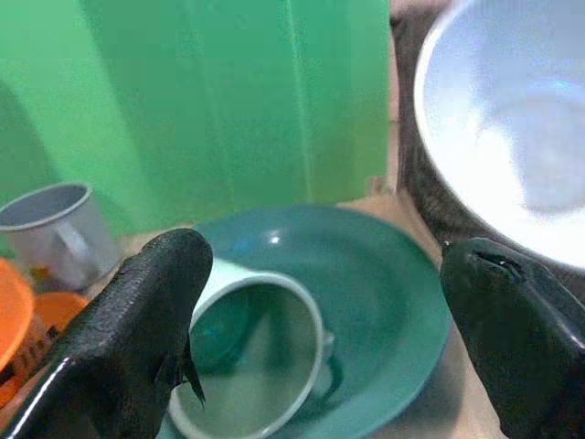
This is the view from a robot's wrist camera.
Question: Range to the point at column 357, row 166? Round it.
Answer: 0.38 m.

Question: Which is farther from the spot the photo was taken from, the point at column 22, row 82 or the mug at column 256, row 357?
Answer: The point at column 22, row 82.

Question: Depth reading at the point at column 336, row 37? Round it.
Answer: 0.32 m.

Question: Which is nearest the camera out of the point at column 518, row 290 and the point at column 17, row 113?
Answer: The point at column 518, row 290.

